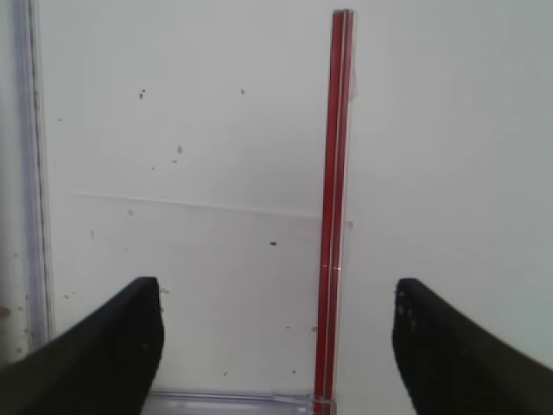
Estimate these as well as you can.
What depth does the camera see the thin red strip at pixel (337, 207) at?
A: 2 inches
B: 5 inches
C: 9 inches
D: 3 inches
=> C
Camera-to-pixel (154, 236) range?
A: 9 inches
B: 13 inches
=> A
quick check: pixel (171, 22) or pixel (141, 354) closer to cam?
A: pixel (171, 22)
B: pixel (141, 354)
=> B
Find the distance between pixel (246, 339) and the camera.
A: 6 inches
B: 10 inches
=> B
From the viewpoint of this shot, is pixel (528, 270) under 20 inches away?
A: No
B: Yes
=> B
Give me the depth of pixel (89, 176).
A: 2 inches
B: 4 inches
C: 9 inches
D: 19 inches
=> C
